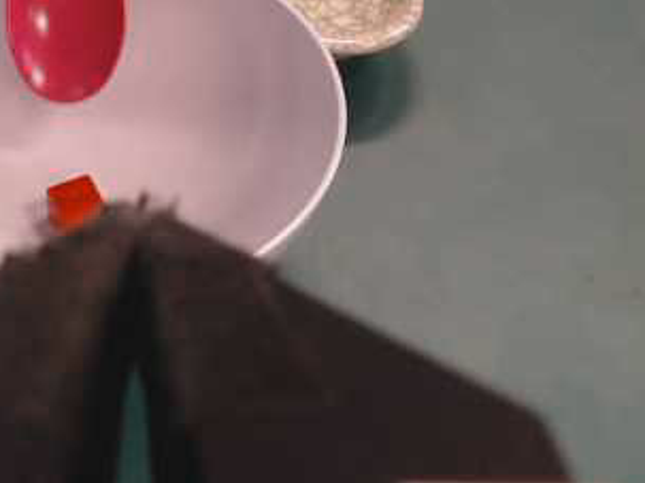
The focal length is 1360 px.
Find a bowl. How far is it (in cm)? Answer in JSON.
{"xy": [216, 122], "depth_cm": 39.6}
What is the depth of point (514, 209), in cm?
40.1
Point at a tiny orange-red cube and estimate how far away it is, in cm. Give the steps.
Pixel: (73, 201)
Edges: (49, 212), (99, 194)
Size in pixels = √((99 − 49)² + (212 − 194)²) = 53 px
Real size ≈ 1.5 cm
Depth = focal length × real size ÷ size in pixels = 1360 × 1.5 ÷ 53 = 38.5 cm
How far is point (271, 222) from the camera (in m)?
0.351
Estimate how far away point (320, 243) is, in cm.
39.2
